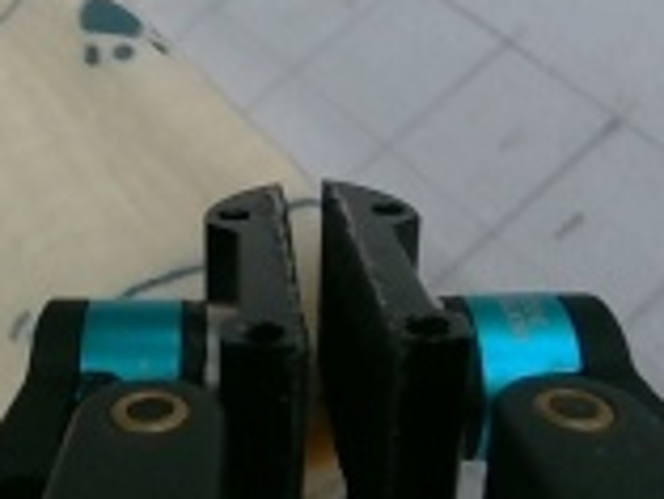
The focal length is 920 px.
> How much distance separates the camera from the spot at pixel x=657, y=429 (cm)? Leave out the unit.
7.0
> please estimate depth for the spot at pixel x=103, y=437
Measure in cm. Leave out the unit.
6.4
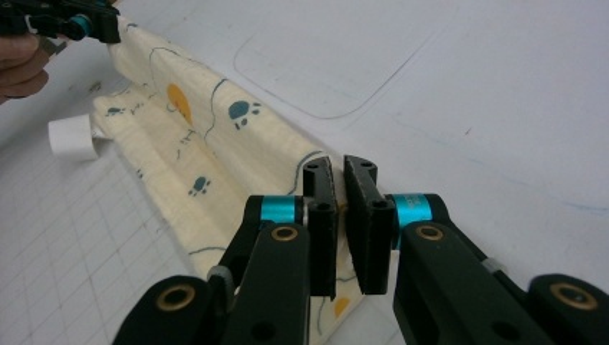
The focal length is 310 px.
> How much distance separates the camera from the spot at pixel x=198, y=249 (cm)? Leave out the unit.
17.9
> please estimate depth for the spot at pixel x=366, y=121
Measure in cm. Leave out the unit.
18.5
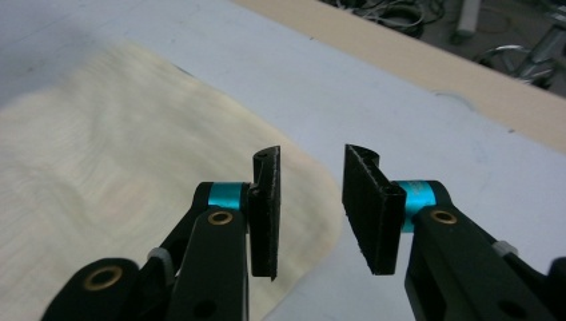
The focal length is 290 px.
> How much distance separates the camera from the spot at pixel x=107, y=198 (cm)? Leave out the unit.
21.2
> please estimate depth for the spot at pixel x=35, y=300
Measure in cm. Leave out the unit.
17.7
